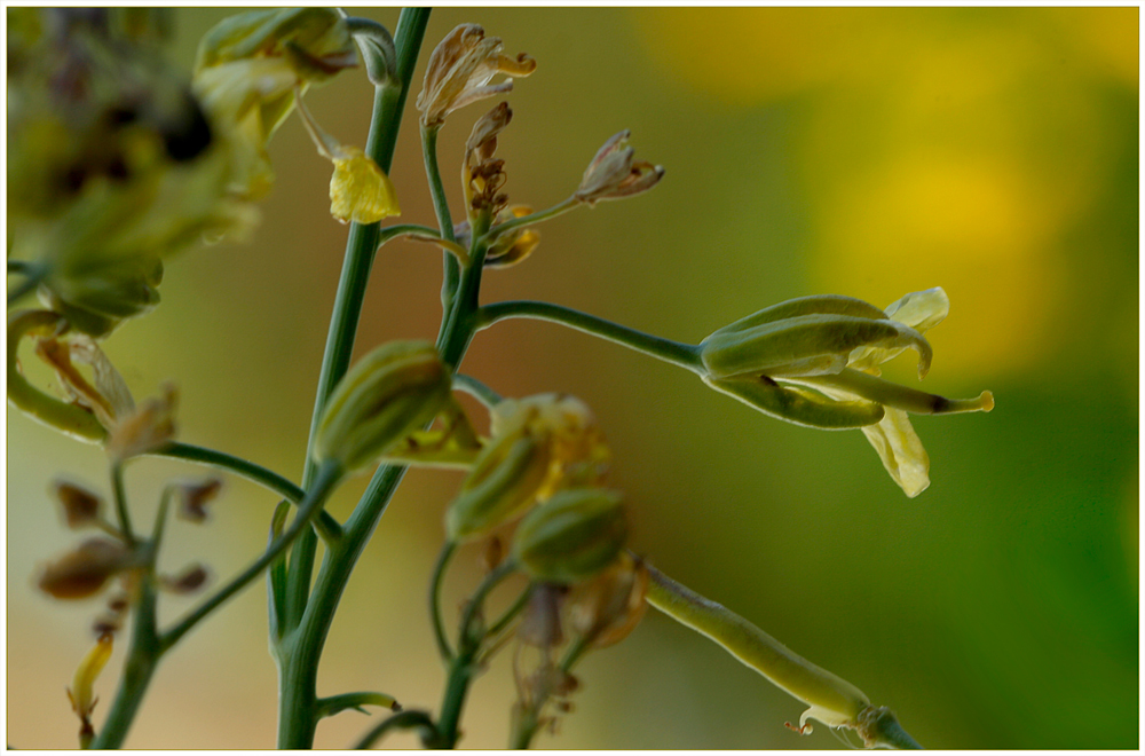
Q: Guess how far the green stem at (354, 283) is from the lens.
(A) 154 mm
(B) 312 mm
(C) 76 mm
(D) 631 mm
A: (C) 76 mm
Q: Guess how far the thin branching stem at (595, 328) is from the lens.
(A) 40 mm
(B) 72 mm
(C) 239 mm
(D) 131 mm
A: (B) 72 mm
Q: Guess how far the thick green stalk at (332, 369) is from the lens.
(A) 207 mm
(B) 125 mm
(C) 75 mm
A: (C) 75 mm
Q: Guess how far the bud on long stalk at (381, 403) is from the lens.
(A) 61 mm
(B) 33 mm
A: (A) 61 mm
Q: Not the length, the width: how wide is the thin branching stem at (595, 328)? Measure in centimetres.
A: 0.1 cm
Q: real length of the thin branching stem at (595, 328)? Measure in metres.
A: 0.012 m
